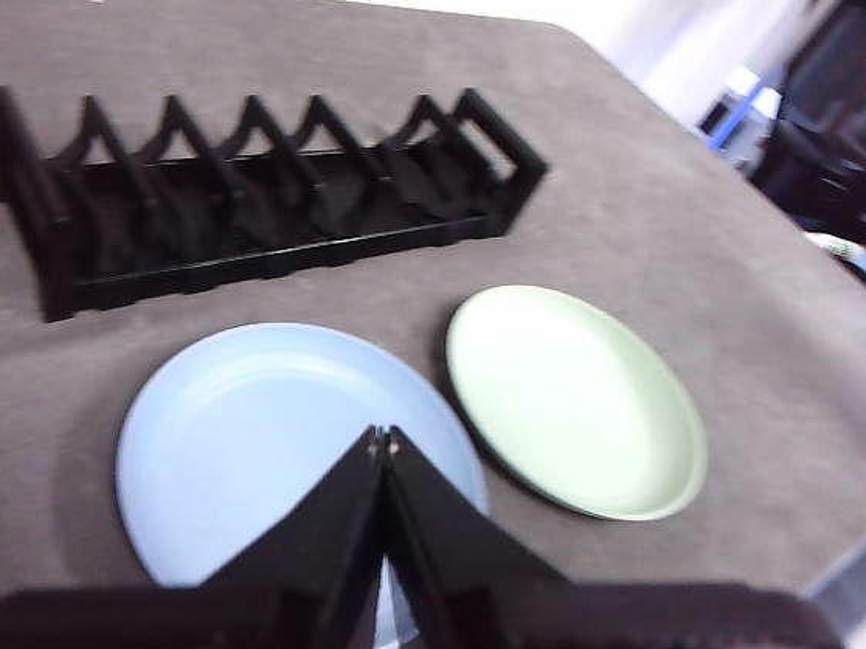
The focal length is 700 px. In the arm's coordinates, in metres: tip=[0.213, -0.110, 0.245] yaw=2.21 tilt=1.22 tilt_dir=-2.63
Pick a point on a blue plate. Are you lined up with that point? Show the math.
Blue plate: pixel (272, 455)
Spot straight below the gripper: below the picture
Error right in the picture ≈ 0.015 m
Error up in the picture ≈ 0.159 m
Picture right, in the arm's axes = (cos(yaw), sin(yaw)) = (cos(2.21), sin(2.21)) = (-0.597, 0.803)
Picture up, in the arm's axes = (-sin(yaw), cos(yaw)) = (-0.803, -0.597)
Move = error right × picture right + error up × picture up = 0.015 × (-0.597, 0.803) + 0.159 × (-0.803, -0.597) = (-0.137, -0.083) m
Goal = tip + move = (0.213, -0.110) + (-0.137, -0.083) = (0.076, -0.193) m
Length of the move = √((-0.137)² + (-0.083)²) = 0.160 m
Lined up (within 0.02 m)? 0.160 ≥ 0.02, so no
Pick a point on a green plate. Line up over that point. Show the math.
Green plate: pixel (573, 398)
Spot straight below the gripper: below the picture
Error right in the picture ≈ 0.233 m
Error up in the picture ≈ 0.264 m
Picture right, in the arm's axes = (cos(yaw), sin(yaw)) = (cos(2.21), sin(2.21)) = (-0.597, 0.803)
Picture up, in the arm's axes = (-sin(yaw), cos(yaw)) = (-0.803, -0.597)
Move = error right × picture right + error up × picture up = 0.233 × (-0.597, 0.803) + 0.264 × (-0.803, -0.597) = (-0.351, 0.029) m
Goal = tip + move = (0.213, -0.110) + (-0.351, 0.029) = (-0.138, -0.081) m
Length of the move = √((-0.351)² + 0.029²) = 0.352 m
Lined up to begin with (within 0.02 m)? 0.352 ≥ 0.02, so no
